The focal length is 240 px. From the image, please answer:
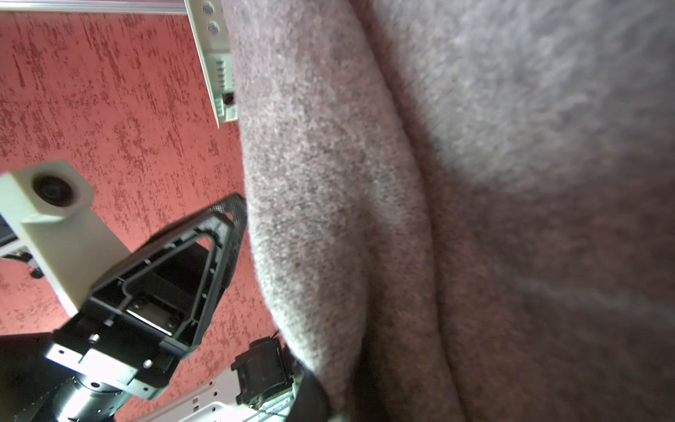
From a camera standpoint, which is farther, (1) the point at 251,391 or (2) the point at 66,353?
(1) the point at 251,391

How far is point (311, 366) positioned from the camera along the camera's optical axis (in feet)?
0.237

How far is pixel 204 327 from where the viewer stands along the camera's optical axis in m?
0.153

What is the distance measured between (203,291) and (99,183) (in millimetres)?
632

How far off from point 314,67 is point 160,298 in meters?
0.156

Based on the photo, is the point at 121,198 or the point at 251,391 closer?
the point at 251,391

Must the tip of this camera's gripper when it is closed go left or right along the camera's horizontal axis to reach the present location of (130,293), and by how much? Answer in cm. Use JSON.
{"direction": "left", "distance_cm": 11.9}

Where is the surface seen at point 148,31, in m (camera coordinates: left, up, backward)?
(0.463, 0.410, -0.591)

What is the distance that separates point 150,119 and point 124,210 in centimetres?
22.1

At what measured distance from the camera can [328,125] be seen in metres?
0.065

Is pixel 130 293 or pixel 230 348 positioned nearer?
pixel 130 293

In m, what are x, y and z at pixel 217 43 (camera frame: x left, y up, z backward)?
(0.099, 0.131, -0.203)

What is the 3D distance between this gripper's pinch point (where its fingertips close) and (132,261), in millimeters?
125

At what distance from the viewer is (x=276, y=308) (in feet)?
0.262

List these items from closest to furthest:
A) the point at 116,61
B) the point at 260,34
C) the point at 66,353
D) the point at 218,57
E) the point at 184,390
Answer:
the point at 260,34 < the point at 66,353 < the point at 218,57 < the point at 116,61 < the point at 184,390

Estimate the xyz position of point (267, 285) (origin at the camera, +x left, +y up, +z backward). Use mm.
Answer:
(23, -25, -81)

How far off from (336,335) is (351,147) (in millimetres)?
55

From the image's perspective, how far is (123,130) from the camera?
57.4 cm

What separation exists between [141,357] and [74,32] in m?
0.759

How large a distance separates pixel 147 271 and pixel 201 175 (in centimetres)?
58.1

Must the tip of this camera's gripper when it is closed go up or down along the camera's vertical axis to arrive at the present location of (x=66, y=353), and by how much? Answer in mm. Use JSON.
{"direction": "down", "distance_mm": 23}

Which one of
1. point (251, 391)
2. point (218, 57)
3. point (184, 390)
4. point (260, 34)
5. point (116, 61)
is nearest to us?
point (260, 34)

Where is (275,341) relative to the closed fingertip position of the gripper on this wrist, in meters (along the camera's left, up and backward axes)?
(0.106, -0.178, -0.337)

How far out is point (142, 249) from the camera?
142 mm

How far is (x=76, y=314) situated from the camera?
0.450ft

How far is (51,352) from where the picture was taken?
0.126 m

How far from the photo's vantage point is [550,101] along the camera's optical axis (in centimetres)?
4.3
